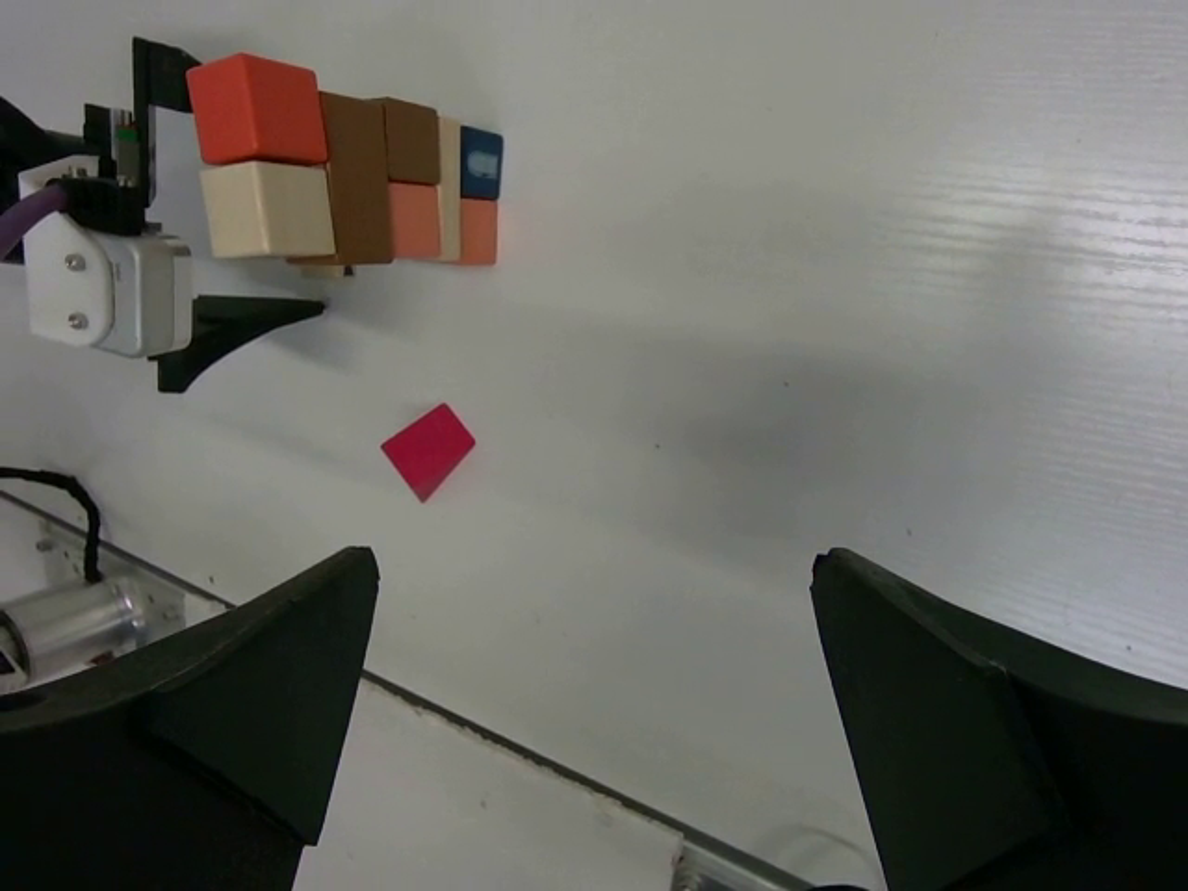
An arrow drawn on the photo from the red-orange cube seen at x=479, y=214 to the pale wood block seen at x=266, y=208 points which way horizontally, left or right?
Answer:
left
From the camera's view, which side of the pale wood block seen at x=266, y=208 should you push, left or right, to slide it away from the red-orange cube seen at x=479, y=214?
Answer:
right
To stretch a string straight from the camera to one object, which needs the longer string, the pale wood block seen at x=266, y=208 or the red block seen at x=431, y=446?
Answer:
the red block
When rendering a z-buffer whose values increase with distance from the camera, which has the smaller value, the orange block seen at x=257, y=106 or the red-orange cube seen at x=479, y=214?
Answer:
the orange block
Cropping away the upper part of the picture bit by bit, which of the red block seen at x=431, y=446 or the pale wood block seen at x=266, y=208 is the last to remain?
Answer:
the red block
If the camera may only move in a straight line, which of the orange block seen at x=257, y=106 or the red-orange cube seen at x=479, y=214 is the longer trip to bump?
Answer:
the red-orange cube
